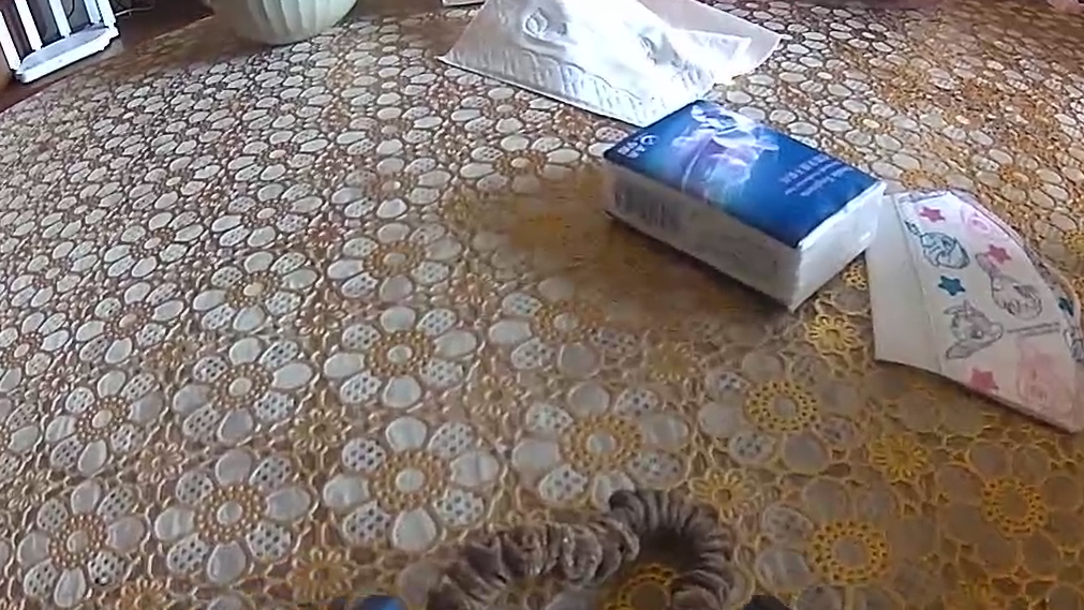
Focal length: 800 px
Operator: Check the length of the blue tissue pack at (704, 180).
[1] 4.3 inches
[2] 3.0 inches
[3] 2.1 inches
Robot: [2]
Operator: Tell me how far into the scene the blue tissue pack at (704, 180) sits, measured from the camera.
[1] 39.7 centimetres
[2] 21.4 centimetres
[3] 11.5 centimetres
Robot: [2]
